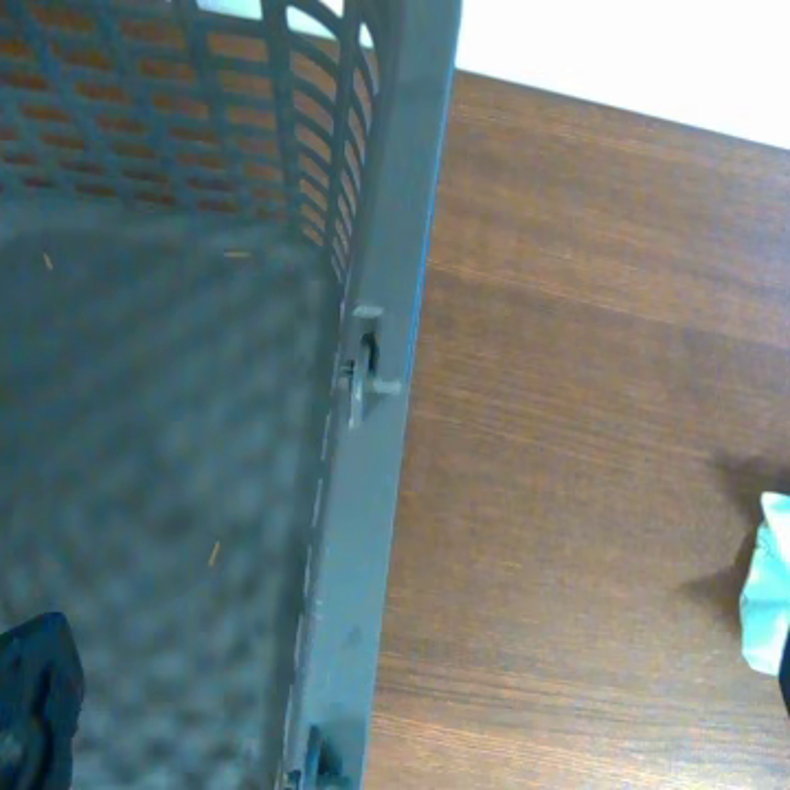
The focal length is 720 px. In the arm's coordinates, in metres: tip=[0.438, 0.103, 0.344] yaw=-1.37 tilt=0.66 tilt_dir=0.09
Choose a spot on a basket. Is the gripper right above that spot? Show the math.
Basket: pixel (86, 196)
Where the gripper would land: (385, 563)
Offset right in the image: about -0.188 m
Offset up in the image: about 0.220 m
Image right, in the arm's axes = (cos(yaw), sin(yaw)) = (cos(-1.37), sin(-1.37)) = (0.199, -0.980)
Image up, in the arm's axes = (-sin(yaw), cos(yaw)) = (0.980, 0.199)
Move = offset right * image right + offset up * image up = -0.188 * (0.199, -0.980) + 0.220 * (0.980, 0.199) = (0.178, 0.228) m
Goal = tip + move = (0.438, 0.103) + (0.178, 0.228) = (0.616, 0.331) m
Distance to move = sqrt(0.178^2 + 0.228^2) = 0.289 m
Lined up (within 0.02 m)? 0.289 >= 0.02, so no
